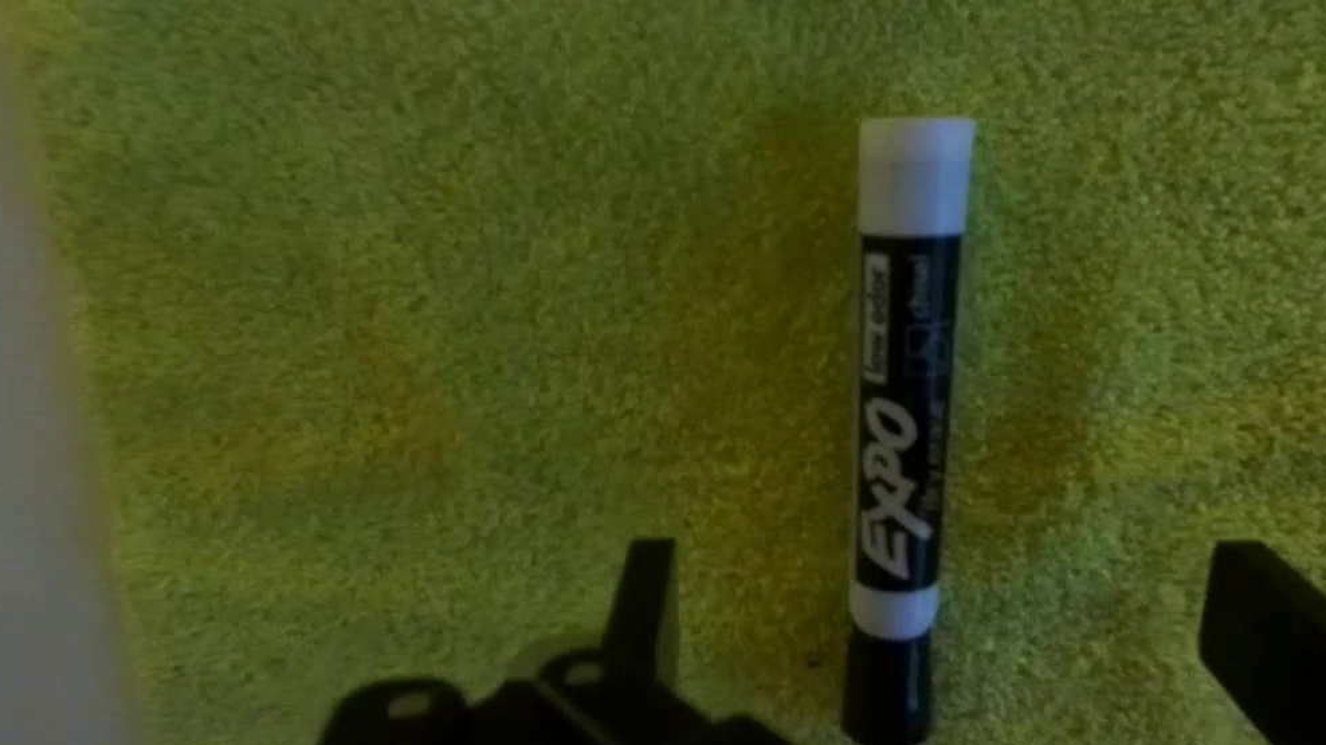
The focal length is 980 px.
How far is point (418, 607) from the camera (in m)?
0.224
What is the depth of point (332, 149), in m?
0.193
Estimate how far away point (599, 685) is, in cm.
11.2
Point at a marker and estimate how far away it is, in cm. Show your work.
Pixel: (895, 416)
Edges: (856, 436), (948, 438)
Span in pixels = sqrt((948 - 856)^2 + (438 - 436)^2) = 92 px
True span ≈ 1.6 cm
Distance from the camera = focal length * true span / span in pixels = 980 * 1.6 / 92 = 17.0 cm
